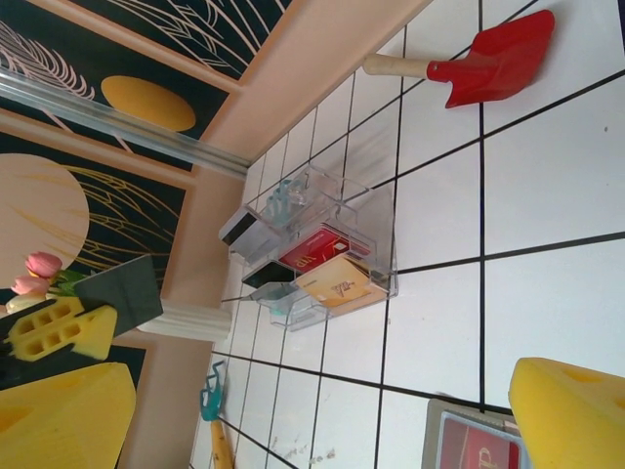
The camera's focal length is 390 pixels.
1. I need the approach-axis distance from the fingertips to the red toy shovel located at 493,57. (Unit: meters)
0.274 m
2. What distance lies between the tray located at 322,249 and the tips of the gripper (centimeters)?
26.6 cm
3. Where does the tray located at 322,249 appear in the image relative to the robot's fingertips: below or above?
above
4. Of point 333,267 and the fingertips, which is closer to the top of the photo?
point 333,267
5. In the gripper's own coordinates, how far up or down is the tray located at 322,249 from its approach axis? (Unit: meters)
0.096 m down
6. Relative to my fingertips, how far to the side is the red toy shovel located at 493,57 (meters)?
0.143 m right
